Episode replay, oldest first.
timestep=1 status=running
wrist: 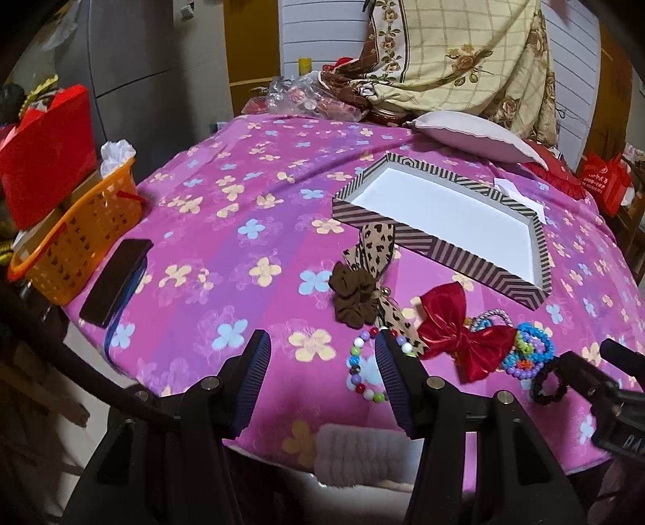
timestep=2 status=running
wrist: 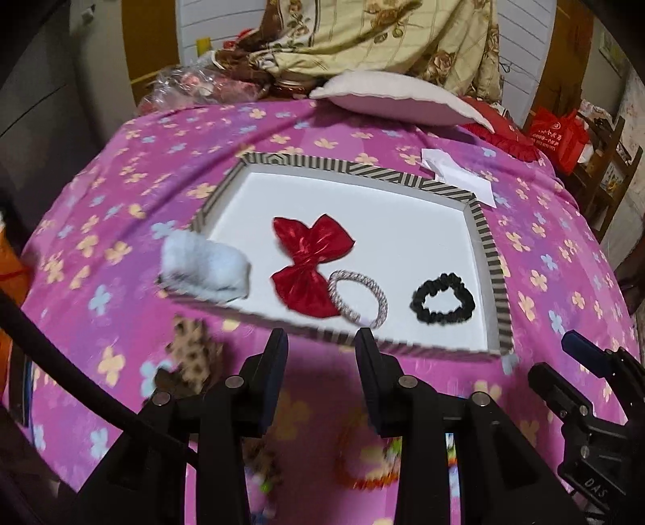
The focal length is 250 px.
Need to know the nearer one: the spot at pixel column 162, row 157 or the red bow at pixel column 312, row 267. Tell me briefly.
The red bow at pixel column 312, row 267, it seems.
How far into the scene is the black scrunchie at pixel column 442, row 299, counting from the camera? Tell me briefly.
It's roughly 23.3 cm from the lens.
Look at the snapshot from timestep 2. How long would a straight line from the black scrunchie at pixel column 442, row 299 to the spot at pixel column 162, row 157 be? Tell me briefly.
Roughly 54.1 cm.
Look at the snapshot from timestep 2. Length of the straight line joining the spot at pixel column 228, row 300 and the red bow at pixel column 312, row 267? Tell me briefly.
That's roughly 8.4 cm.
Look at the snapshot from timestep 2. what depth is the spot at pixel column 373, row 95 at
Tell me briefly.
Depth: 38.5 cm.
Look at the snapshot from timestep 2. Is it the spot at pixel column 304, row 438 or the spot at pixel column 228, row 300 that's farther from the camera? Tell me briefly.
The spot at pixel column 228, row 300 is the more distant one.
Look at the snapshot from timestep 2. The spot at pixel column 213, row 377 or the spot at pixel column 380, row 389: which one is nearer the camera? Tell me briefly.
That would be the spot at pixel column 380, row 389.
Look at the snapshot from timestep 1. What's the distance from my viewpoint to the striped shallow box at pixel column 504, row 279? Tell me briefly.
It's roughly 24.6 cm from the lens.
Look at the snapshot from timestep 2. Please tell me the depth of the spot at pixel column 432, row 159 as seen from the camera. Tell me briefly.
Looks like 38.6 cm.
